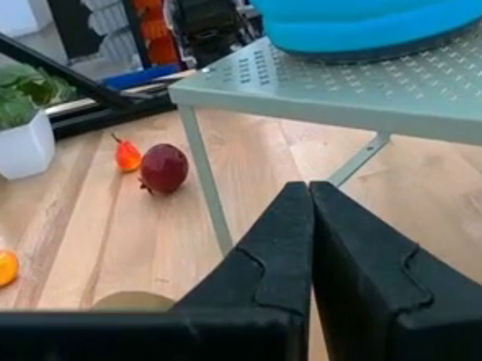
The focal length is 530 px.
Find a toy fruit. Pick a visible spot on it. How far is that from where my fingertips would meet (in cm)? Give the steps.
Where the fingertips would meet: at (305, 202), depth ≈ 10.9 cm
Toy fruit: at (165, 167), depth ≈ 52.1 cm
Forward = object depth - fingertip depth = 52.1 - 10.9 = 41.2 cm
Right of the fingertips ≈ -9.8 cm
Down from the fingertips ≈ 3.5 cm
Distance = √(forward² + right² + down²) = √(41.2² + (-9.8)² + 3.5²) = 42.5 cm
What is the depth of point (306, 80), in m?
0.296
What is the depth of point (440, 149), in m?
0.495
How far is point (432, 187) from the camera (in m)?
0.442
